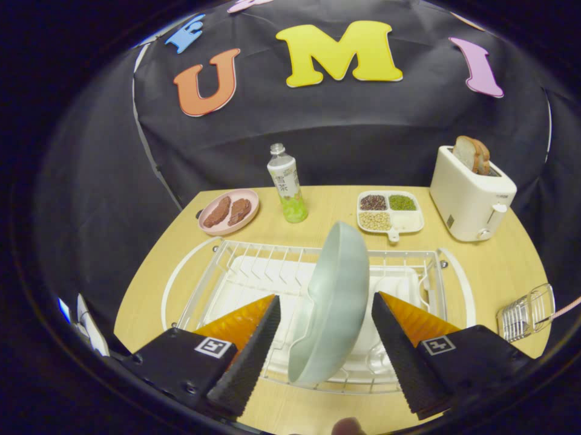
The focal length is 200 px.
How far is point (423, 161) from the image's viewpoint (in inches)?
19.82

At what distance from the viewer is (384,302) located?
11.3 centimetres

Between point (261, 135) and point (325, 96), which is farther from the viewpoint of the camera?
point (261, 135)

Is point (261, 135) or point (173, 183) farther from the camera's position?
point (173, 183)

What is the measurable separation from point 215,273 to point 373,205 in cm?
44.6

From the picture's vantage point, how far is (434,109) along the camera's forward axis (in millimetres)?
364

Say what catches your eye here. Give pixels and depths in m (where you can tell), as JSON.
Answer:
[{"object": "toaster", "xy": [471, 196], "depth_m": 0.244}, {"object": "white dish rack", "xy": [219, 265]}, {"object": "small wire basket", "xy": [524, 312]}, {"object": "pink spoon", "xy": [568, 307]}, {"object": "pale green plate", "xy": [334, 302]}]

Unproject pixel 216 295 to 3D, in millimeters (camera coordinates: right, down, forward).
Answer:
(-164, 184, 363)

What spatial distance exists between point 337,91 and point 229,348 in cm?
63.2

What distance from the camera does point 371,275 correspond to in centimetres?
32.2

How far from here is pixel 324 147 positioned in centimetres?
58.2

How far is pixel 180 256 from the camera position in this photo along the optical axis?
0.508m

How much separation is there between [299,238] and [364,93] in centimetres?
50.2

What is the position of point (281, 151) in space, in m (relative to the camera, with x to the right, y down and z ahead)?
(-0.025, -0.161, 0.400)

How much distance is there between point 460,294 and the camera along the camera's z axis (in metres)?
0.227

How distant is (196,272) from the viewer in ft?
1.457

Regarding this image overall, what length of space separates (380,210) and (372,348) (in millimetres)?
375
